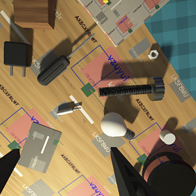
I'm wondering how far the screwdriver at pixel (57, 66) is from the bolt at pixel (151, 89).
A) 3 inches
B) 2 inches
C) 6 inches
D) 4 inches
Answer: C)
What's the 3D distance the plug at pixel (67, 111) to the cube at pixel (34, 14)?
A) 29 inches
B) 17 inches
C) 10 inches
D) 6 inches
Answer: D)
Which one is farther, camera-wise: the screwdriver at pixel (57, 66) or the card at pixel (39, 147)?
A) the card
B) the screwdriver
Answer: A)
